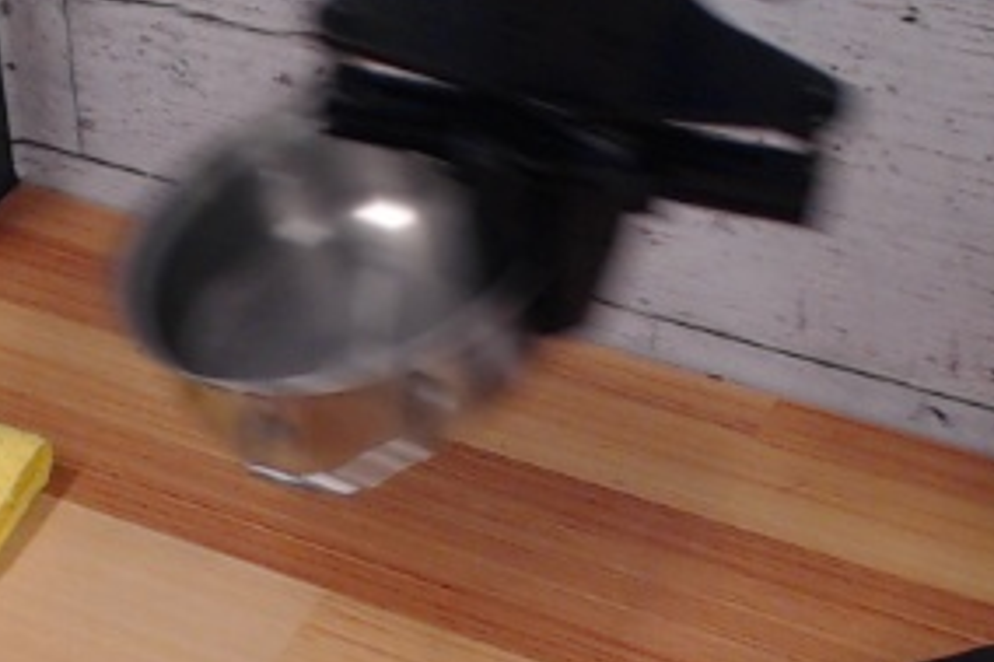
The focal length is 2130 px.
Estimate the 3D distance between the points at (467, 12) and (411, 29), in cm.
1.2
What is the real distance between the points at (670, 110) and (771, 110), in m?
0.019
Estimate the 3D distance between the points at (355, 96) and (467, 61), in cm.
2.9
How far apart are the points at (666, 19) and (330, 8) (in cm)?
6.5
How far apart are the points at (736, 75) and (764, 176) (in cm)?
2.1
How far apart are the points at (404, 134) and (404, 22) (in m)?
0.025
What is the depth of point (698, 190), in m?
0.419
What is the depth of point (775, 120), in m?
0.396
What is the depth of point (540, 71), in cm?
39.6
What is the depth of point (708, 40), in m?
0.407
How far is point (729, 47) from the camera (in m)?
0.406
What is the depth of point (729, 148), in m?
0.416
